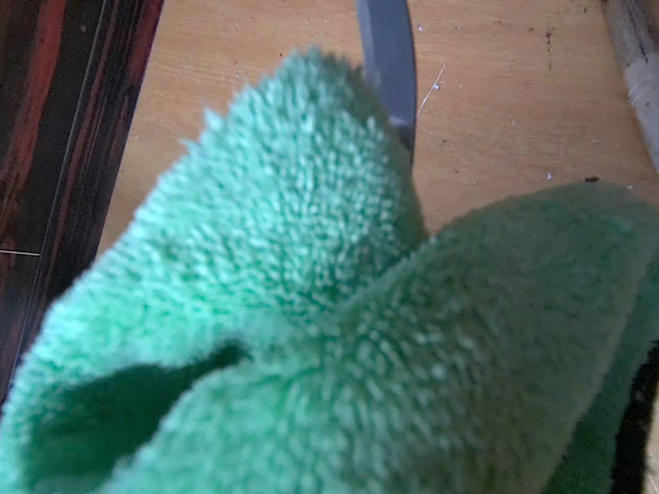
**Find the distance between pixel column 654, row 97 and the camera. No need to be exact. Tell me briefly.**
The camera is 21 centimeters from pixel column 654, row 97.

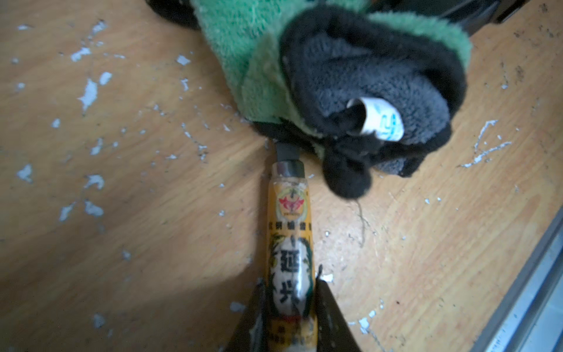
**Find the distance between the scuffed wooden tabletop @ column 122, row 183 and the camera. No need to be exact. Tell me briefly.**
The camera is 9 centimeters from the scuffed wooden tabletop @ column 122, row 183.

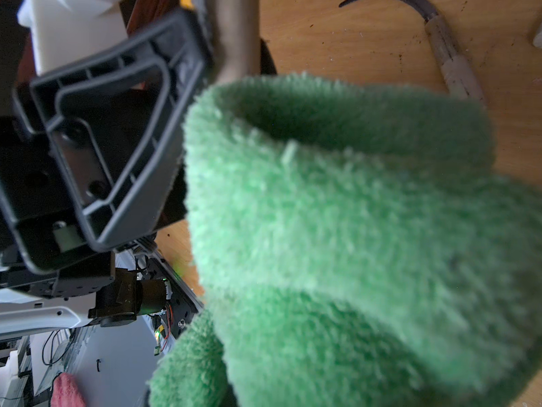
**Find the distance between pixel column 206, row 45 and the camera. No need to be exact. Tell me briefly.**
The camera is 6 centimeters from pixel column 206, row 45.

